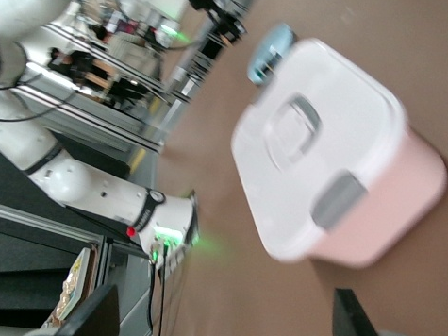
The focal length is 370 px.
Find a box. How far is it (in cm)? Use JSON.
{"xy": [327, 152], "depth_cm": 42.6}
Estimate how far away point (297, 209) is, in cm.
43.1
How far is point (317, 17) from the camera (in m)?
0.933
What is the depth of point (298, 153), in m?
0.473
